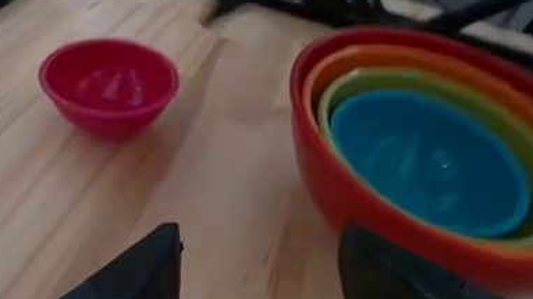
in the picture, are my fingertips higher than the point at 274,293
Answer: Yes.
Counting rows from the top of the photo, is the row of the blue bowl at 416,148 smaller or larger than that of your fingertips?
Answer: The row number is smaller for the blue bowl at 416,148.
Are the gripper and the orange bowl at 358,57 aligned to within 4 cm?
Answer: No
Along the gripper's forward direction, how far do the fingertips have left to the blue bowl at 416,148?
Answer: Along the gripper's pointing direction, the blue bowl at 416,148 lies ahead of the fingertips by 28.5 cm.
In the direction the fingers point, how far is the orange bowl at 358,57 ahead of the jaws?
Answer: In the gripper's forward direction, the gap from the tips to the orange bowl at 358,57 measures 30.2 cm.
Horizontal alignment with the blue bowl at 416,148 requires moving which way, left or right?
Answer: The lateral correction needed for the blue bowl at 416,148 is to the right.
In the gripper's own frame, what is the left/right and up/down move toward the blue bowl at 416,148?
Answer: The in-plane displacement from the gripper axis to the blue bowl at 416,148 amounts to 15.6 cm to the right and 6.3 cm down.
